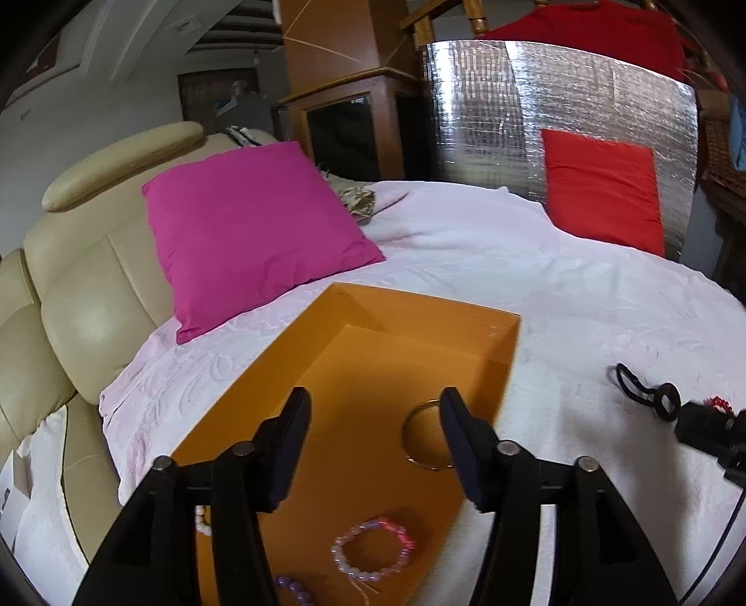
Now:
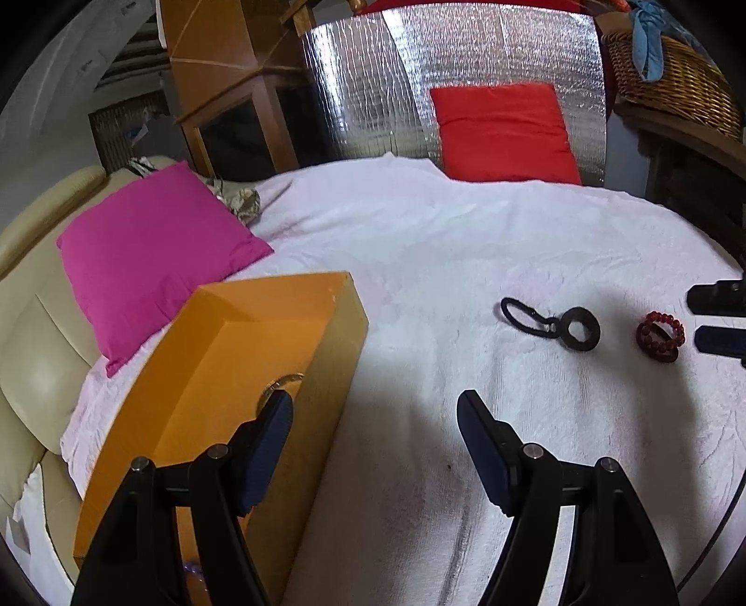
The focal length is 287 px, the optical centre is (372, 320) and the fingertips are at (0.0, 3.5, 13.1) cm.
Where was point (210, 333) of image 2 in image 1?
[331, 332]
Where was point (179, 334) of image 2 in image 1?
[304, 328]
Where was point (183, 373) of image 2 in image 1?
[297, 369]
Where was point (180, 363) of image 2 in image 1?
[297, 358]
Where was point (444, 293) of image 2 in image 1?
[567, 347]
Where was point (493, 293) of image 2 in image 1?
[606, 356]
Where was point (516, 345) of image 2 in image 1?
[623, 407]
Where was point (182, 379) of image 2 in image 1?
[295, 376]
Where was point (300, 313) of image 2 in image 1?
[446, 339]
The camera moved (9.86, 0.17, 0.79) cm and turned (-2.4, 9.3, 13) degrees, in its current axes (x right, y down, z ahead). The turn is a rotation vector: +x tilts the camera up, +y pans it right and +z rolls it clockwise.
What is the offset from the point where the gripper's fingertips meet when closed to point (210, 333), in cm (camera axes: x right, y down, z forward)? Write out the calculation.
In image 1: (331, 332)
Lens distortion: too large to triangulate
Depth ≈ 30.7 cm
Right of the camera ≈ -19.7 cm
Down from the camera ≈ 1.6 cm
From the fingertips = (right, down, depth) - fingertips = (-19.7, 1.6, 30.7) - (0.0, 3.5, 13.1) = (-19.7, -1.9, 17.6) cm
Between the fingers? no
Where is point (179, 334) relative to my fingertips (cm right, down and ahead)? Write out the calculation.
In image 1: (304, 328)
Lens distortion: too large to triangulate
Depth ≈ 26.5 cm
Right of the camera ≈ -21.4 cm
Down from the camera ≈ 1.6 cm
From the fingertips = (right, down, depth) - fingertips = (-21.4, 1.6, 26.5) - (0.0, 3.5, 13.1) = (-21.4, -1.9, 13.4) cm
Between the fingers? no
